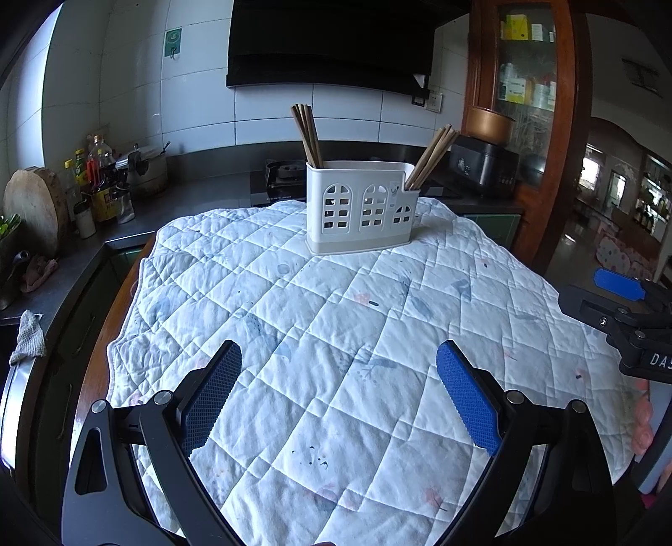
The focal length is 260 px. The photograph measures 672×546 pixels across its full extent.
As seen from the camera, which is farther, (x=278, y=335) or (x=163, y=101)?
(x=163, y=101)

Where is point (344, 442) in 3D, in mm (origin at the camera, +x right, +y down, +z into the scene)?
(5, 143, 183)

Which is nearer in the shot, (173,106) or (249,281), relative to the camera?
(249,281)

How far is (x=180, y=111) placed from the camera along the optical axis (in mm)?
763

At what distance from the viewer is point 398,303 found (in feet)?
1.107

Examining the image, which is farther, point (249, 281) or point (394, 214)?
point (394, 214)

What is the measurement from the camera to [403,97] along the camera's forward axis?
1.019 meters

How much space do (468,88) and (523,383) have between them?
1489mm

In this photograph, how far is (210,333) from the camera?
0.894 ft

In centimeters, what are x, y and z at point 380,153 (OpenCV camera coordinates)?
(19.9, -56.4, 114.0)

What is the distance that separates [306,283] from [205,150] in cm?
89.0

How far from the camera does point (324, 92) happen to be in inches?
36.19

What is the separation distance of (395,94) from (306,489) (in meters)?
1.355

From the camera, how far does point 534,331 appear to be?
0.960ft

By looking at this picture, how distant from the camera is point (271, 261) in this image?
0.401 meters

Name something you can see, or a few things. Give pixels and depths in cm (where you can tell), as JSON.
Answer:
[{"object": "white utensil holder", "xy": [361, 208], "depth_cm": 39.9}, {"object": "wooden cabinet", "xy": [529, 105], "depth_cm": 78.7}, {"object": "round wooden board", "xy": [36, 210]}, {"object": "quilted table cover", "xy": [319, 336], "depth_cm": 28.4}]

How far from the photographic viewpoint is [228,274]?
37.0cm

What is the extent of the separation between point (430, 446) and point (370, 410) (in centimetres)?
6.6
